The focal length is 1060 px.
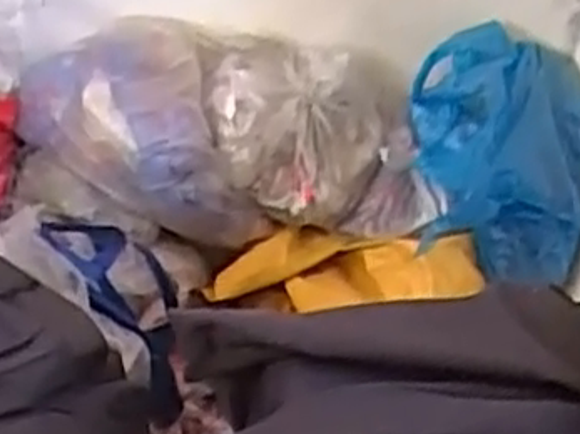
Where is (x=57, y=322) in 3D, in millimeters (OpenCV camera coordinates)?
(-223, 101, 1003)

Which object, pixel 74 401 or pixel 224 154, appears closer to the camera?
pixel 74 401

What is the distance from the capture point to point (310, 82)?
4.725 ft

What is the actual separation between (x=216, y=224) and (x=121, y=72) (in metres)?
0.238

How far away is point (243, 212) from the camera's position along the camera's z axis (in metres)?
1.437

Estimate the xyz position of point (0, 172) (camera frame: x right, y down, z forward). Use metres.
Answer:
(-0.389, -0.060, 1.412)

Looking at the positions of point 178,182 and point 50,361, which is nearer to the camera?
point 50,361

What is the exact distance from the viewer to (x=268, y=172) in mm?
1427

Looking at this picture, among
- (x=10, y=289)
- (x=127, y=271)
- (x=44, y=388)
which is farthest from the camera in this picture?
(x=127, y=271)

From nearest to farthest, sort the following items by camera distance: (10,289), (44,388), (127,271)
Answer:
(44,388)
(10,289)
(127,271)

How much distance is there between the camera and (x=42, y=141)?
1427 mm

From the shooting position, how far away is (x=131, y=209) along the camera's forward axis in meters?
1.387

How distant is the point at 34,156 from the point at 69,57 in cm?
14.2

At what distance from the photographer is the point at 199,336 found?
23.72 inches

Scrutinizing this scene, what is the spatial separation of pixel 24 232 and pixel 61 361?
341 millimetres

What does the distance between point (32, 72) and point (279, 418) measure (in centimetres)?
98.9

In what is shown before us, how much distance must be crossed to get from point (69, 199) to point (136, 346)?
0.749ft

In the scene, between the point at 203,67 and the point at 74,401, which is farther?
the point at 203,67

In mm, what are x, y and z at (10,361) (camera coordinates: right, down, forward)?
(-253, 131, 944)

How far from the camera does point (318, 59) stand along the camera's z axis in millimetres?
1450

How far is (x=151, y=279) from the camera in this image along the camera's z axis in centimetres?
137.6

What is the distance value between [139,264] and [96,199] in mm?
115

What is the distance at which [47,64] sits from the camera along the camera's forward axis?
1.409m
